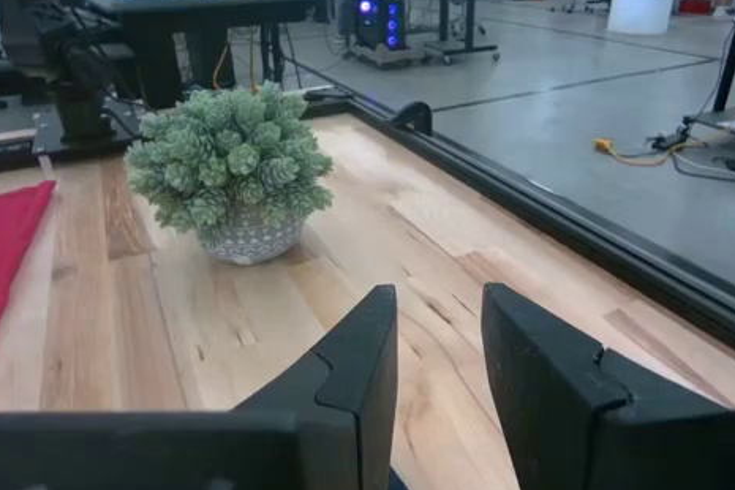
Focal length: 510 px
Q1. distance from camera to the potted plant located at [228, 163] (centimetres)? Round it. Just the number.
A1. 35

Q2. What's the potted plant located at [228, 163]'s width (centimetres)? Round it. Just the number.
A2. 13

